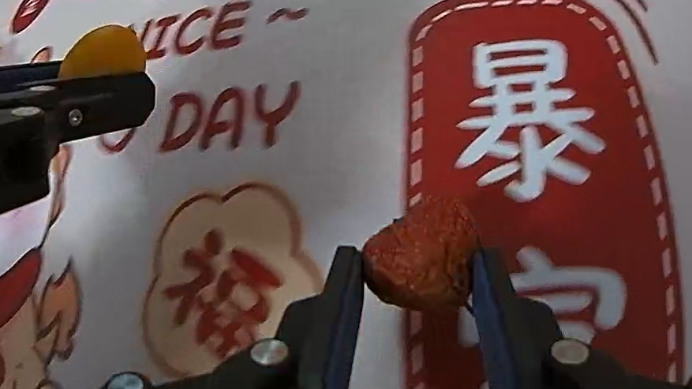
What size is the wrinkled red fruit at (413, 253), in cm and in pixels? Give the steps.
True size ≈ 2.8 cm
Endpoints: (363, 253), (471, 253)
Apparent size = 471 − 363 = 108 px
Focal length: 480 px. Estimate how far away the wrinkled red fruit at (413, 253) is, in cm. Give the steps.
Distance from the camera = focal length × true size ÷ apparent size = 480 × 2.8 ÷ 108 = 12.4 cm
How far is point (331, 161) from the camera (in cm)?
18.4
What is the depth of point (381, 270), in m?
0.118
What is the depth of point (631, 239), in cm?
15.2
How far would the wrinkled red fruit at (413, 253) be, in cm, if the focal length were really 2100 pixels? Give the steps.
Distance from the camera = focal length × true size ÷ apparent size = 2100 × 2.8 ÷ 108 = 54.4 cm
